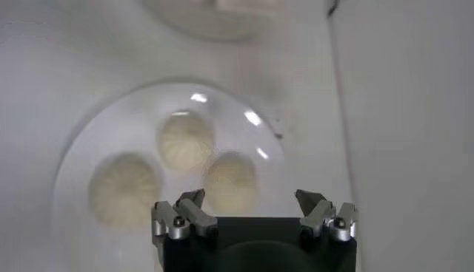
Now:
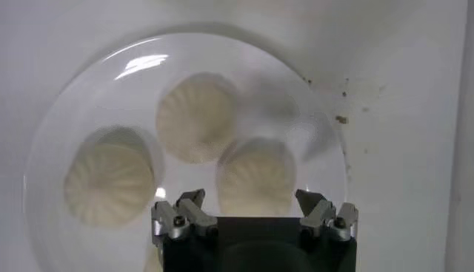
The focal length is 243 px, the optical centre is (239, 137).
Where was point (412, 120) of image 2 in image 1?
[321, 134]
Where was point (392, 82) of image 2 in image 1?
[305, 111]
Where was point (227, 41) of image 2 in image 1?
[203, 88]
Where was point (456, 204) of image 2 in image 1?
[355, 185]
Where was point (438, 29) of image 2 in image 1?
[324, 79]
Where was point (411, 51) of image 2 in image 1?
[313, 92]
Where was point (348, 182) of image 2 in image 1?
[291, 178]
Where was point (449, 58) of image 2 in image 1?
[334, 96]
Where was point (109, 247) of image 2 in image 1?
[121, 253]
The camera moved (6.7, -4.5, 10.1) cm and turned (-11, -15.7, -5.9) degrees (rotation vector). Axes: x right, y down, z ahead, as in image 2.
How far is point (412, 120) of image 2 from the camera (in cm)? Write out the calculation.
In image 1: (321, 134)
Lens distortion: small
Corrected for the turn = (321, 134) rotated by (11, 15.7, 5.9) degrees = (410, 96)
Disparity in y = 96 - 120 = -24 px
Pixels from centre = 96 - 137 = -41 px
Depth = (focal length · move down - pixels from centre · move ahead) / disparity = (243 · (-4.5) - (-41) · 10.1) / (-24) = (-1093.5 - (-414.1)) / (-24) = -679.4 / (-24) = 28.3 cm
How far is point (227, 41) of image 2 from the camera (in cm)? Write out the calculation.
In image 1: (203, 88)
Lens distortion: small
Corrected for the turn = (203, 88) rotated by (11, 15.7, 5.9) degrees = (278, 36)
Disparity in x = 278 - 227 = 51 px
Pixels from centre = 278 - 239 = 39 px
Depth = (focal length · move right - pixels from centre · move ahead) / disparity = (243 · 6.7 - 39 · 10.1) / 51 = (1628.1 - 393.9) / 51 = 1234.2 / 51 = 24.2 cm
